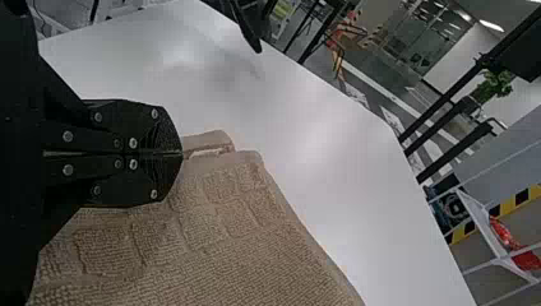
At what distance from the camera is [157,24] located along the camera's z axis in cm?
42.2

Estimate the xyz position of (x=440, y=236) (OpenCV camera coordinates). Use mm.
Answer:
(265, 135, 438)

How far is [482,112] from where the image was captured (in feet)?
27.935

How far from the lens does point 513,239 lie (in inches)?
62.30

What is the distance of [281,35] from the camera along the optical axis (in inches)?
137.77

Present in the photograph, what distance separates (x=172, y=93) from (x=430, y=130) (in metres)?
2.223

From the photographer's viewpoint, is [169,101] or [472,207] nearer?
[169,101]

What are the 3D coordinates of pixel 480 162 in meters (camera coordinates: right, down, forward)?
(1.626, 0.085, 2.169)

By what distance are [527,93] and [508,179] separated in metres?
7.908

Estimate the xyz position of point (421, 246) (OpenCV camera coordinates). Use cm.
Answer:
(20.5, 13.2, 38.3)

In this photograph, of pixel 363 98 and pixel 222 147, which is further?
pixel 363 98

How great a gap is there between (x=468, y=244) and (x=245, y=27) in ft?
7.214

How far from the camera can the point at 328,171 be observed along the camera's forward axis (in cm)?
39.1

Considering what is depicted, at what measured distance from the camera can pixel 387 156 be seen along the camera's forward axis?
0.557 metres

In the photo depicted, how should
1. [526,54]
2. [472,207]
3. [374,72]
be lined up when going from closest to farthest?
1. [526,54]
2. [472,207]
3. [374,72]

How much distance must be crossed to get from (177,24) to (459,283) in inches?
22.60

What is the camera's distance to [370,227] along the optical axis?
0.349 m

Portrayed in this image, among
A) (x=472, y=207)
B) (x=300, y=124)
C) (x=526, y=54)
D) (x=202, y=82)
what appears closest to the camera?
(x=202, y=82)

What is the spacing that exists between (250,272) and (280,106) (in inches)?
11.72

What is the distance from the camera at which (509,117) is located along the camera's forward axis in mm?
7556

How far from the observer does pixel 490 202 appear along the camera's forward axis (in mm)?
1957

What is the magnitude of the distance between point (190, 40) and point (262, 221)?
13.39 inches

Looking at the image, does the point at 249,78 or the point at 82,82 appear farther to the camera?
the point at 249,78
